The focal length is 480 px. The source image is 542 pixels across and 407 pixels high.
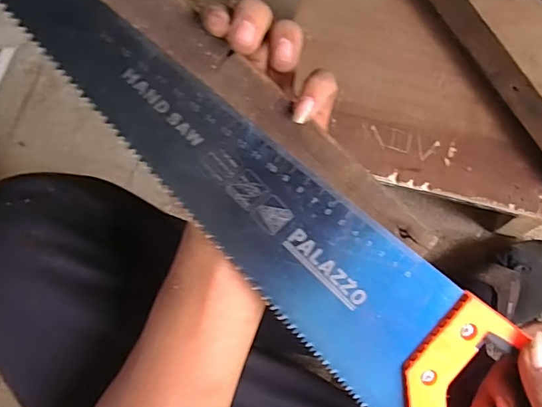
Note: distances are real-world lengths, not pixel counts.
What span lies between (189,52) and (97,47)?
0.04 m

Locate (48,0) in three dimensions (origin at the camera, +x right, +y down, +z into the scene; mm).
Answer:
(-98, -93, 257)

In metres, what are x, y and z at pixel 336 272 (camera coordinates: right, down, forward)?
(0.040, 0.041, 0.275)

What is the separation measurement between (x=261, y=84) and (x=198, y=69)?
0.03 meters

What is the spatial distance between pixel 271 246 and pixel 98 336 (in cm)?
15.7

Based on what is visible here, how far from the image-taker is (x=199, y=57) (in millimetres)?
258

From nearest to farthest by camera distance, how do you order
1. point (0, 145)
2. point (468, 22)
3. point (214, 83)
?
point (214, 83) < point (468, 22) < point (0, 145)

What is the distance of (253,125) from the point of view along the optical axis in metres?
0.26

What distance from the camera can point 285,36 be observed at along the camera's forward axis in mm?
252

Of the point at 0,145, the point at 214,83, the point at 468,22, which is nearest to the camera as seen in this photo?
the point at 214,83

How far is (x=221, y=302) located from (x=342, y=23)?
360 mm

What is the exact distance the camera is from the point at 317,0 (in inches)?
21.18

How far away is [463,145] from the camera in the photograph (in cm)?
46.9

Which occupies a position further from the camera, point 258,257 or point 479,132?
point 479,132

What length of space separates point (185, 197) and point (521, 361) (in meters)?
0.22

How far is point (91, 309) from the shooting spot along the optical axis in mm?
357

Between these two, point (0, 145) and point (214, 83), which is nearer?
point (214, 83)

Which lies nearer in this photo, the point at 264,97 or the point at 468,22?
the point at 264,97

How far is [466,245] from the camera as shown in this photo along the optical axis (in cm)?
62.9

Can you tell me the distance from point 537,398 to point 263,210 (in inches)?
7.79

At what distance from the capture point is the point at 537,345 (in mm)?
261

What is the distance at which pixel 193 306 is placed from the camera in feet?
0.96

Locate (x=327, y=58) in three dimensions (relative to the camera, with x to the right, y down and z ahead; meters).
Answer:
(0.065, -0.154, 0.521)
